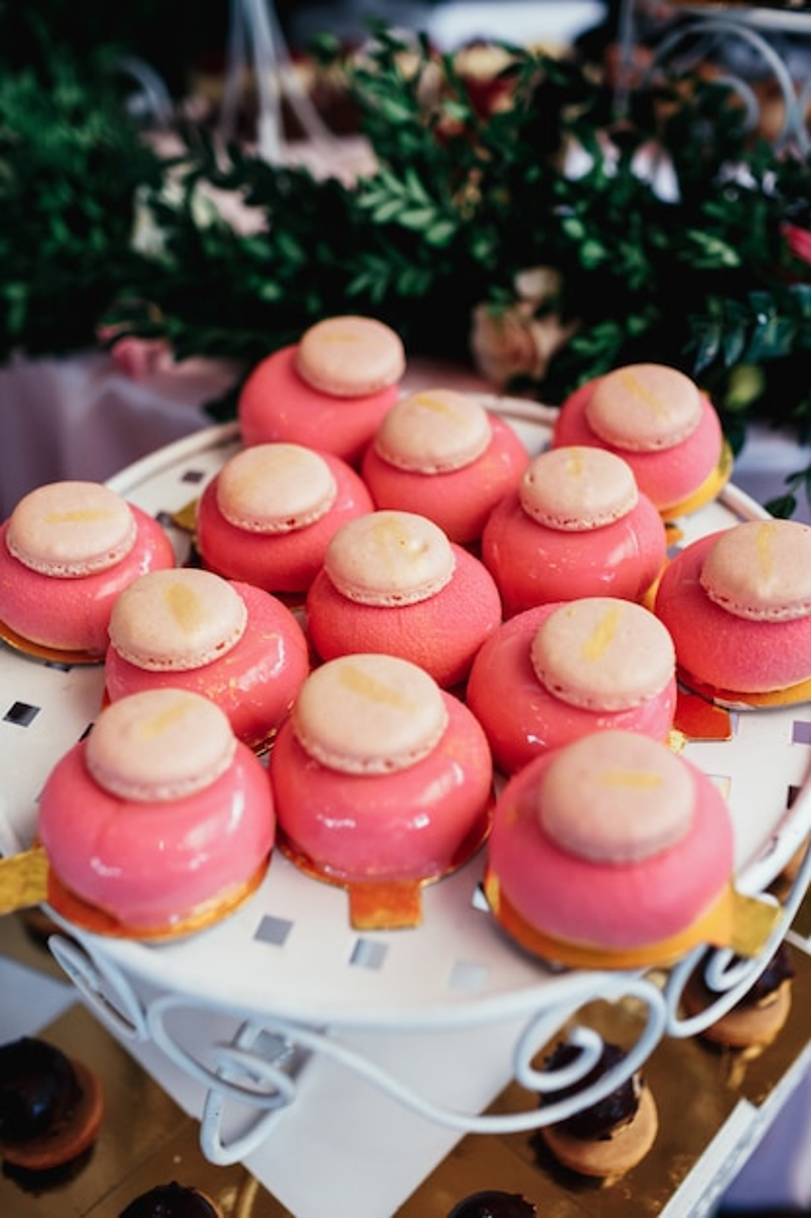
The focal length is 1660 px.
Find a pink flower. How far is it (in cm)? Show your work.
Location: (520, 331)
Edge pixels: (489, 380), (555, 273)
Size in the image = sqrt((555 - 489)^2 + (380 - 273)^2) = 126 px
Physical size ≈ 5.6 cm
Distance from the camera = focal length * physical size / size in the image = 1660 * 5.6 / 126 = 73.8 cm
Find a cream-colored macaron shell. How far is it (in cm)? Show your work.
Location: (615, 798)
Edge pixels: (539, 800), (693, 796)
Size in the image = sqrt((693 - 539)^2 + (800 - 796)^2) = 154 px
Physical size ≈ 4.0 cm
Distance from the camera = focal length * physical size / size in the image = 1660 * 4.0 / 154 = 43.1 cm
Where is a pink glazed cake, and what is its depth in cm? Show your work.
Location: (380, 775)
Edge pixels: (341, 658), (417, 882)
Size in the image = sqrt((417 - 341)^2 + (882 - 658)^2) = 237 px
Physical size ≈ 6.5 cm
Distance from the camera = focal length * physical size / size in the image = 1660 * 6.5 / 237 = 45.5 cm
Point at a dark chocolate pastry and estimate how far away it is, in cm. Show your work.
Location: (605, 1106)
Edge pixels: (566, 1043), (613, 1129)
Size in the image = sqrt((613 - 566)^2 + (1129 - 1043)^2) = 98 px
Physical size ≈ 3.1 cm
Distance from the camera = focal length * physical size / size in the image = 1660 * 3.1 / 98 = 52.5 cm
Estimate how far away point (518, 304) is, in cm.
73.1
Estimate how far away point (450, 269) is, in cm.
73.8
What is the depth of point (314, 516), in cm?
55.2
